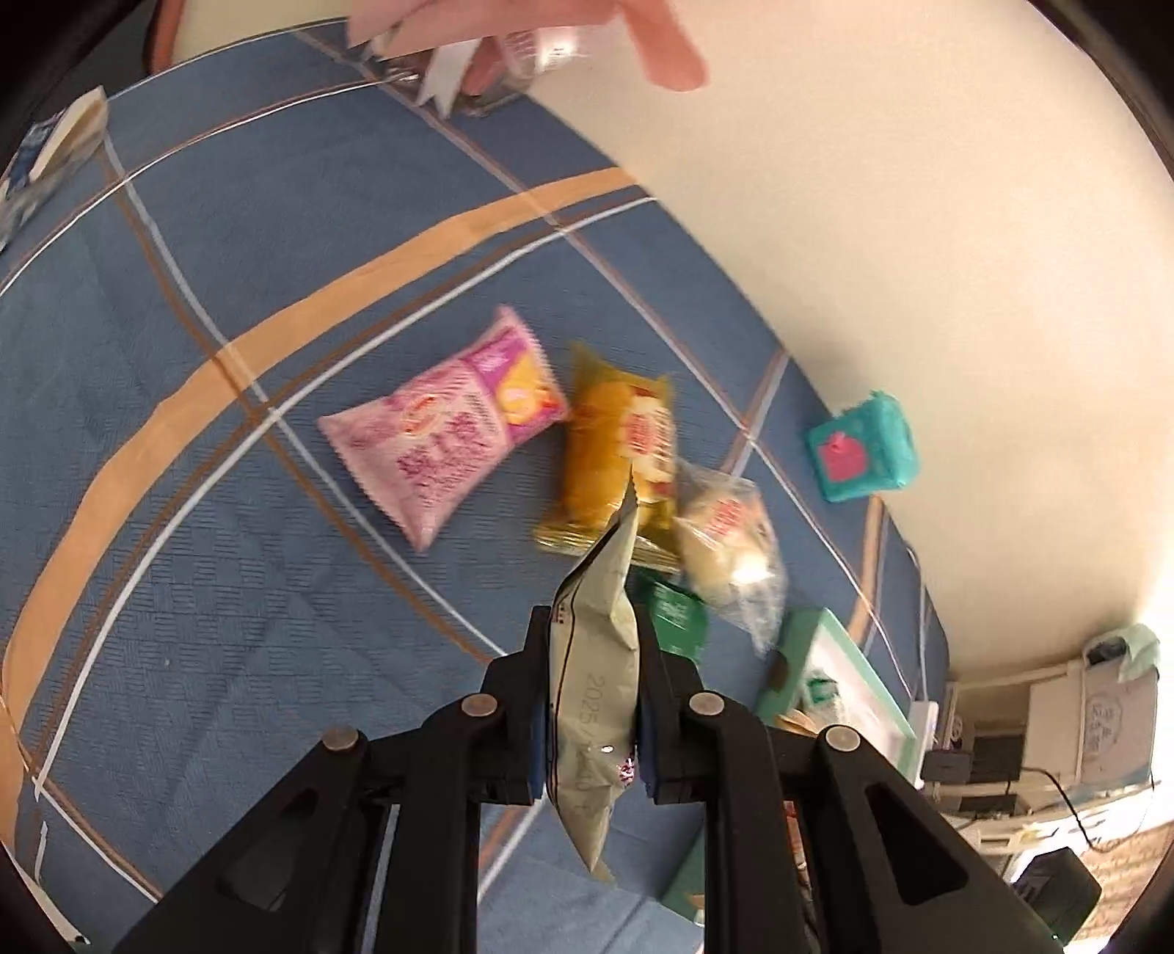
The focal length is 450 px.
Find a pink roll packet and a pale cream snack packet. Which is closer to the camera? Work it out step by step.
Pink roll packet: pixel (448, 432), depth ≈ 16.3 cm
Pale cream snack packet: pixel (596, 661), depth ≈ 8.7 cm
Depths: 8.7 < 16.3
Closer to the camera: pale cream snack packet
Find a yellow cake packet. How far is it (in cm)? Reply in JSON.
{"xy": [615, 456], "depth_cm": 19.1}
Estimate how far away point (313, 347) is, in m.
0.166
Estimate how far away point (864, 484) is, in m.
0.336
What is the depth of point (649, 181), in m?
0.344
